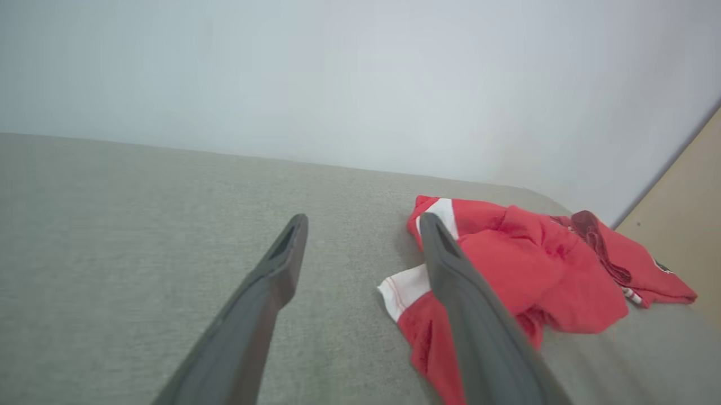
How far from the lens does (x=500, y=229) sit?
0.211m

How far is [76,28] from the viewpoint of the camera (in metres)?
0.348

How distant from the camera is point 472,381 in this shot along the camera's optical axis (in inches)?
2.52

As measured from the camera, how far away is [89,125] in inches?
16.45

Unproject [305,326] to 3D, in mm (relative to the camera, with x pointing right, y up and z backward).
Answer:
(-38, -77, -185)

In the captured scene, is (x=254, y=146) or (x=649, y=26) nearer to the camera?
(x=254, y=146)

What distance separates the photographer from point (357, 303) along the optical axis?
0.697 ft

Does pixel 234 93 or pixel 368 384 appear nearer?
pixel 368 384

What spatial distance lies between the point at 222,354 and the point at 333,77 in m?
0.520

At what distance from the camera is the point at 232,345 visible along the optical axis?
60mm

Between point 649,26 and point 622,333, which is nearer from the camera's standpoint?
point 622,333

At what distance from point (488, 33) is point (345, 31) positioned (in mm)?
294

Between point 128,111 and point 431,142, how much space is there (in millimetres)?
584

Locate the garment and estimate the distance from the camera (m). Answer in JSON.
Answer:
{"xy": [535, 270], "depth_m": 0.173}

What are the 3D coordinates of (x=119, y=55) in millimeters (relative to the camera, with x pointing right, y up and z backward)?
(-356, 235, -381)

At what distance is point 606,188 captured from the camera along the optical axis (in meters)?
0.979

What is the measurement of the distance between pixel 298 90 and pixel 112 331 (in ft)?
1.476

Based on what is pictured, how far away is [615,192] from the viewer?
40.02 inches
